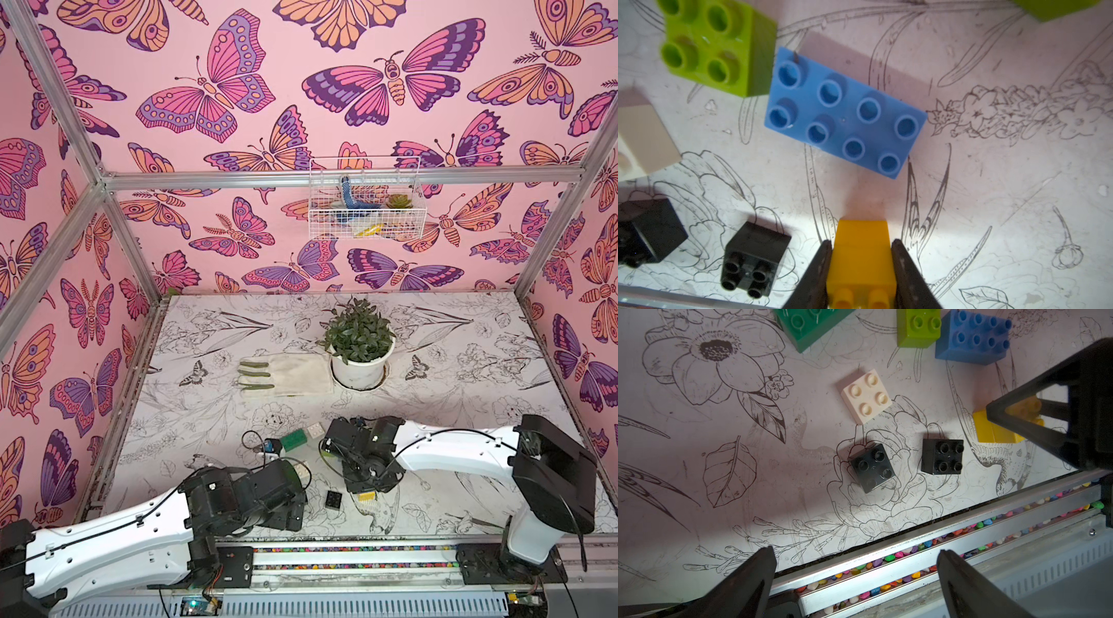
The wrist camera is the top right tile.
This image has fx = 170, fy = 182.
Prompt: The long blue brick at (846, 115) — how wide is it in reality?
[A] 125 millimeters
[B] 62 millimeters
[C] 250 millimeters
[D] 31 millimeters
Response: D

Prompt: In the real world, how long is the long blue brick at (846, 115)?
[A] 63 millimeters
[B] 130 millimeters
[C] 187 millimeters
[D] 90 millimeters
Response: A

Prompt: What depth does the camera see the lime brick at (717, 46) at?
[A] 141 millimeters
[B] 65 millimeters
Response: B

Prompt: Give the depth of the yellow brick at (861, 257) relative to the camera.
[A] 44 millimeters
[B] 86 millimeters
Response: B

